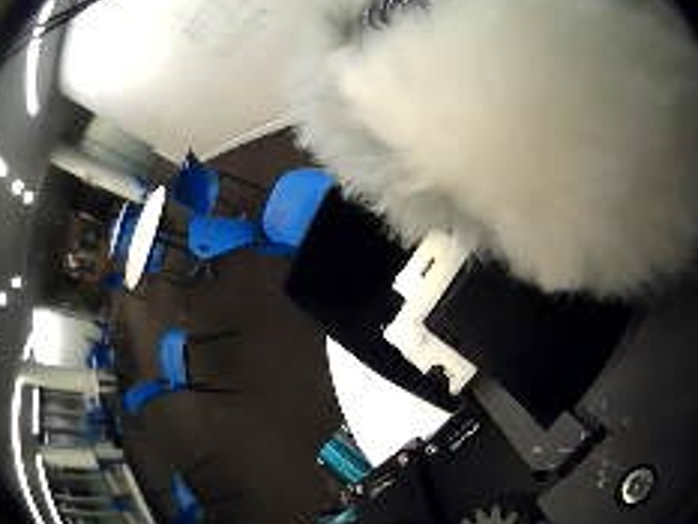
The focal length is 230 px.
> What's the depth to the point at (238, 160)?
It's 280.2 centimeters away.
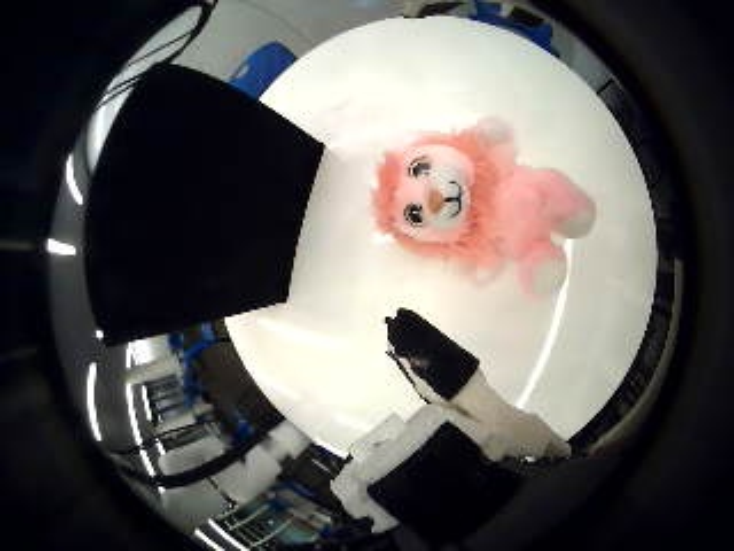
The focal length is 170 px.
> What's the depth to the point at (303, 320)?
It's 26.9 centimeters away.
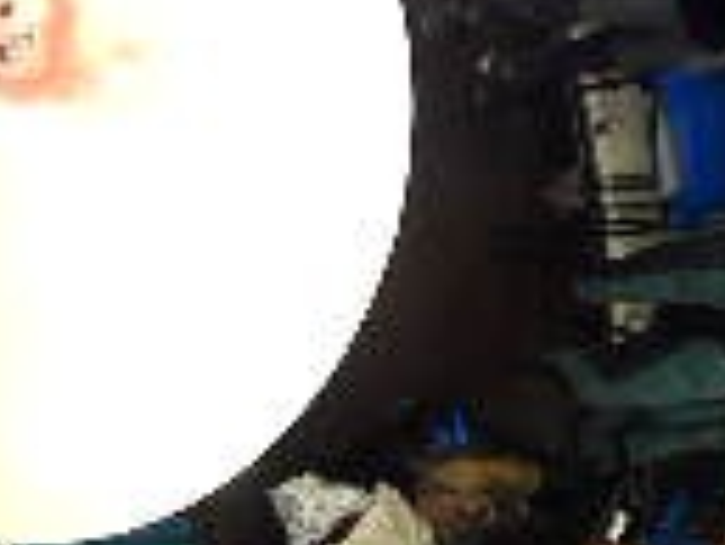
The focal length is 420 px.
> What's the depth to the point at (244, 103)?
It's 40.8 centimeters away.
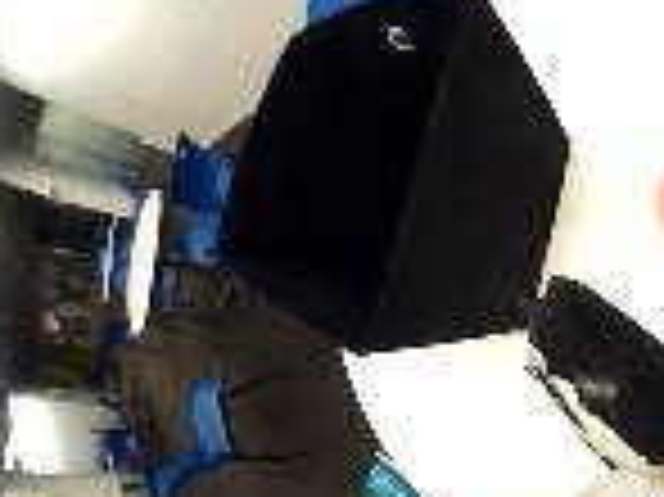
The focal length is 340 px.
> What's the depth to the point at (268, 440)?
It's 227.9 centimeters away.
